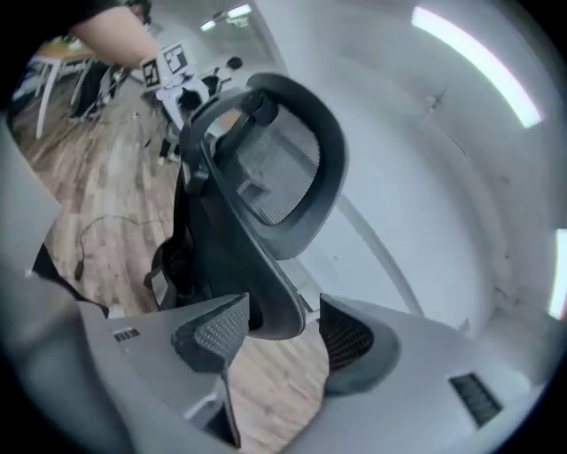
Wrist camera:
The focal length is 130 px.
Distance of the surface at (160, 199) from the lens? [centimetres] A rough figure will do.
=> 109
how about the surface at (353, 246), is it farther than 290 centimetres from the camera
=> nope
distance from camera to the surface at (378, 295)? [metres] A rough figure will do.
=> 1.49
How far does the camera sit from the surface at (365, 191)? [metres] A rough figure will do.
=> 1.47
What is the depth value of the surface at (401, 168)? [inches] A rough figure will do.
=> 51
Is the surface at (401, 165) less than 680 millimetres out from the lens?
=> nope
